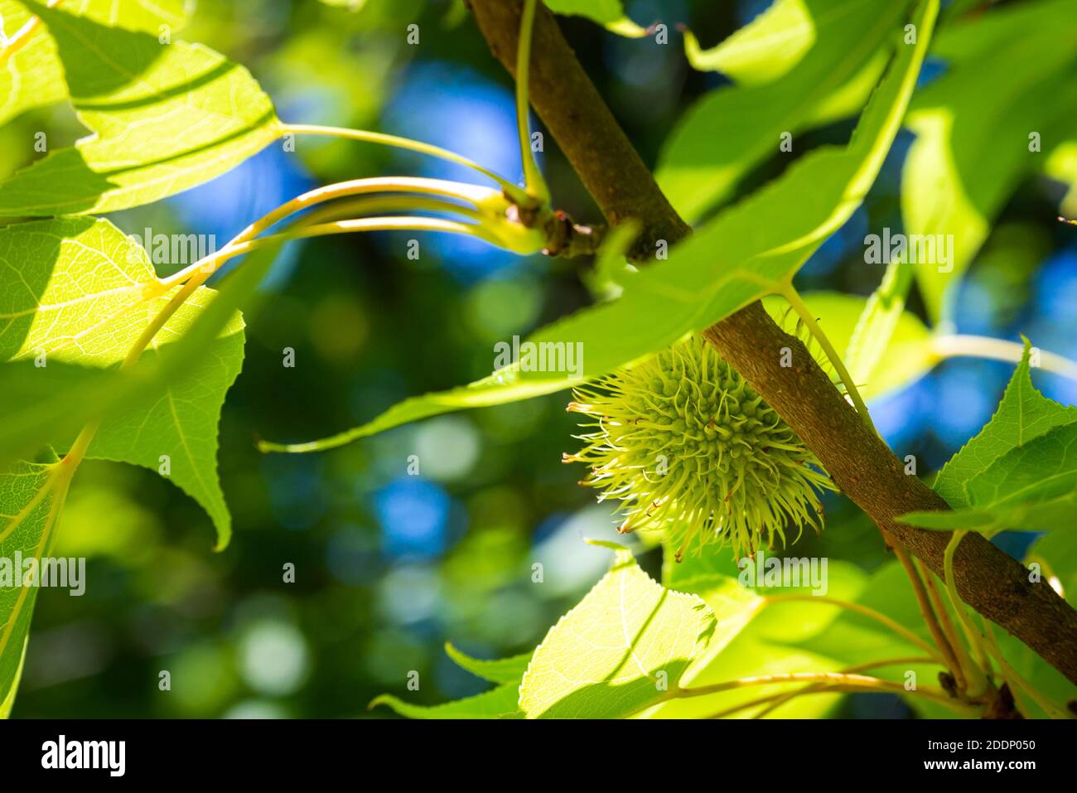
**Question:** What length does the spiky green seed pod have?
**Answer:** 4.3 cm

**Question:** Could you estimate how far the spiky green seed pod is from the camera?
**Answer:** 21.5 cm

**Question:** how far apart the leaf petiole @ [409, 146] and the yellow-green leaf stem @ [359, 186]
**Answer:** 0.9 cm

